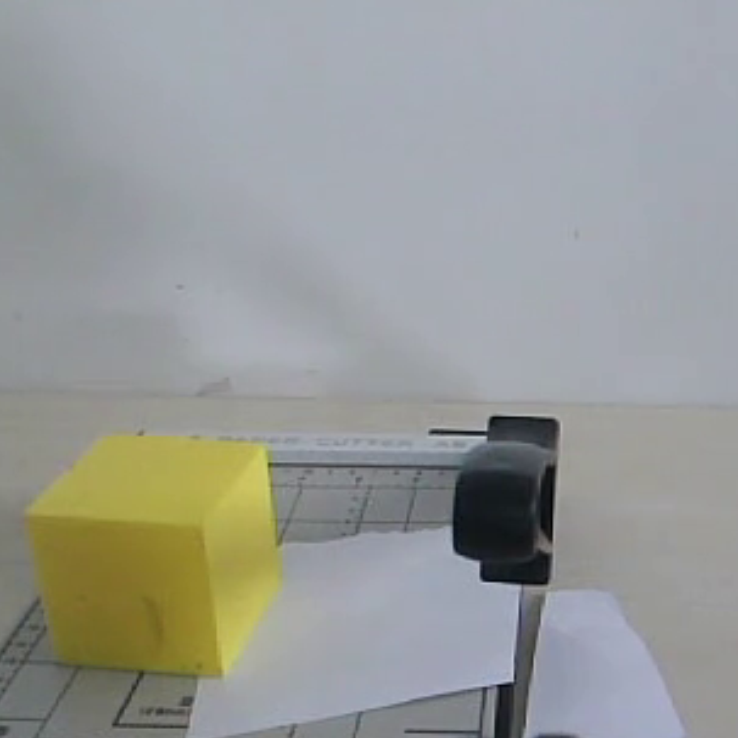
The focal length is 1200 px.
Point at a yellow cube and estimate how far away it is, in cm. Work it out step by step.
Pixel: (157, 539)
Edges: (35, 555), (278, 555)
Span in pixels = 278 − 35 = 243 px
Actual span ≈ 8.5 cm
Depth = focal length × actual span ÷ span in pixels = 1200 × 8.5 ÷ 243 = 42.0 cm
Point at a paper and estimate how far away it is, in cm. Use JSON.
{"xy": [383, 619], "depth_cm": 44.1}
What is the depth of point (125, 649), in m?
0.411
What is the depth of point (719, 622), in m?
0.500
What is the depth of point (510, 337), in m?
0.680
